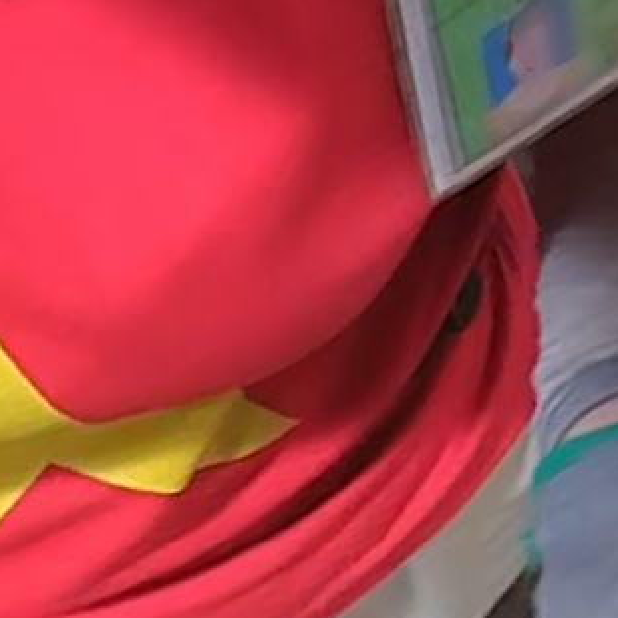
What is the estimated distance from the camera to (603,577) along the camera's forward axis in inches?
9.22

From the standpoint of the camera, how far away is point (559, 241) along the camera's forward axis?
0.30 m

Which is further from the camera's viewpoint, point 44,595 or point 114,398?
point 44,595

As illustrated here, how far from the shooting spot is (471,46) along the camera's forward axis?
221mm

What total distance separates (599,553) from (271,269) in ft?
0.29

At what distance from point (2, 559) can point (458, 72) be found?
19.4 centimetres

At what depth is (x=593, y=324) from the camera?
0.28 meters

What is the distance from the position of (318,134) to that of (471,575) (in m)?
0.33

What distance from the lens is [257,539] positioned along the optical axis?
37.6 centimetres

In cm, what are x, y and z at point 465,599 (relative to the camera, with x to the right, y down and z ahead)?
(7.0, 12.6, 52.4)

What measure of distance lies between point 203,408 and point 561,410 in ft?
0.31

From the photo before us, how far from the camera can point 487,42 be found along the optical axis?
8.76 inches

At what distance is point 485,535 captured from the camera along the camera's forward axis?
477mm

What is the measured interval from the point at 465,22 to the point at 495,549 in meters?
0.32

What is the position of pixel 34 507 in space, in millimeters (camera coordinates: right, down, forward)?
(-70, 51, 321)

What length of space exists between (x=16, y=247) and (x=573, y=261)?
0.471 feet

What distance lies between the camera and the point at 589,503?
0.24 meters

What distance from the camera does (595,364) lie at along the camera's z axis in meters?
0.27

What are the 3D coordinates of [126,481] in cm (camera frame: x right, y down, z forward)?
(-4.6, 4.3, 30.9)
